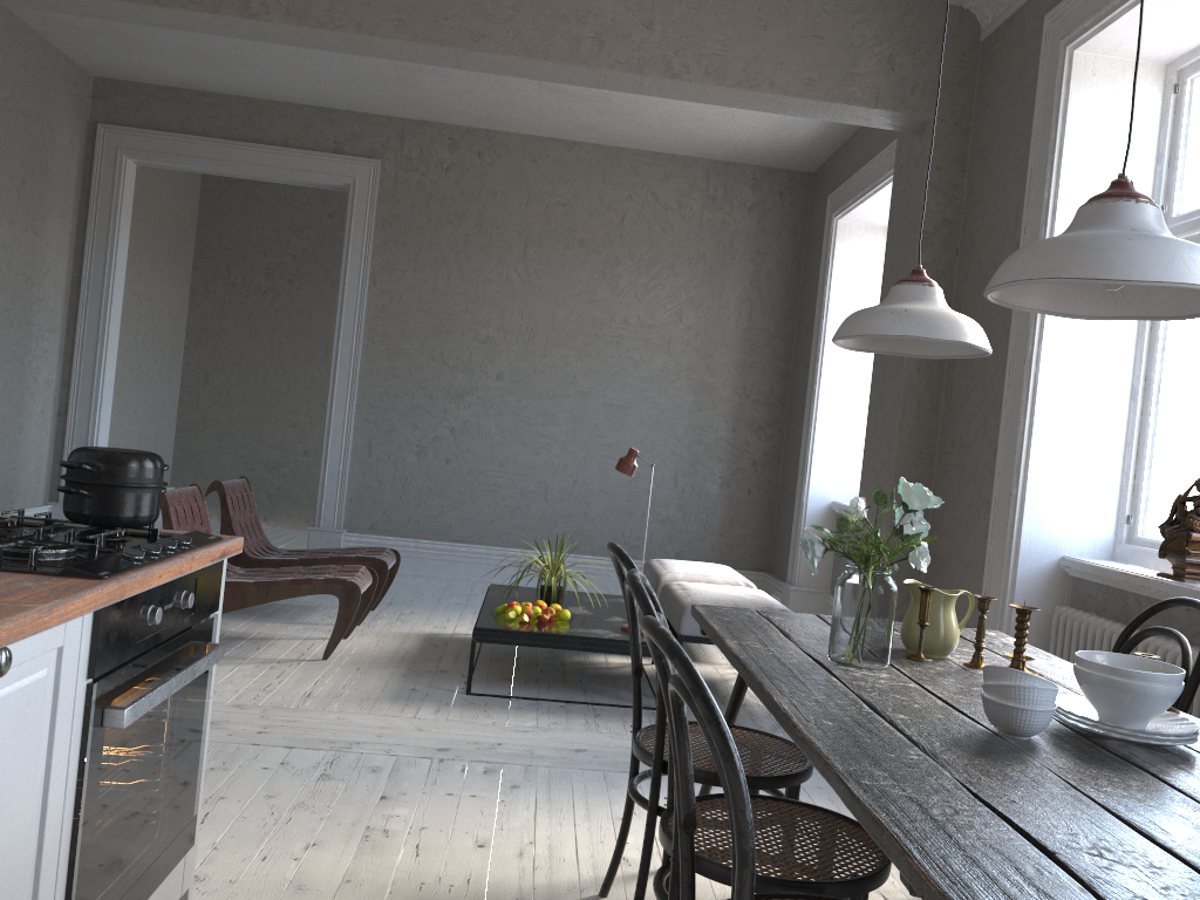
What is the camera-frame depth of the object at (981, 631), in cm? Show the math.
Edges: (985, 595), (973, 668)
Actual span across the view ≈ 16.8 cm
Span in pixels = sqrt((985 - 973)^2 + (668 - 595)^2) = 74 px
Focal length ≈ 1040 px
Distance from the camera = focal length * actual span / span in pixels = 1040 * 16.8 / 74 = 236.1 cm
